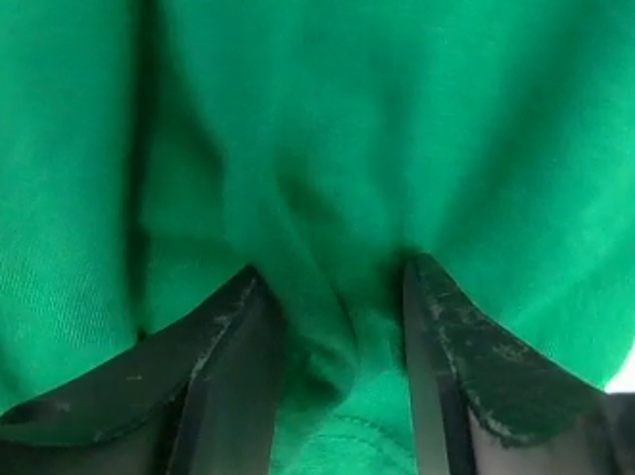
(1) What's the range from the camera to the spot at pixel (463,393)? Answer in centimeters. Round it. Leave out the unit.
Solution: 8
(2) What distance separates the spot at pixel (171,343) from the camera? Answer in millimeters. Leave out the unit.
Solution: 97
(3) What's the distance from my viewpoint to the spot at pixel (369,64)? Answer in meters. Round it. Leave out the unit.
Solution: 0.13
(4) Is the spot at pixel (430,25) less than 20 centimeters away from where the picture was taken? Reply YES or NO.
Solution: YES
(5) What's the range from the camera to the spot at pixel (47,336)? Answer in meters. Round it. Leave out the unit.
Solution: 0.15
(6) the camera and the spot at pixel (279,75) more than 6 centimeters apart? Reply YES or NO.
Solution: YES
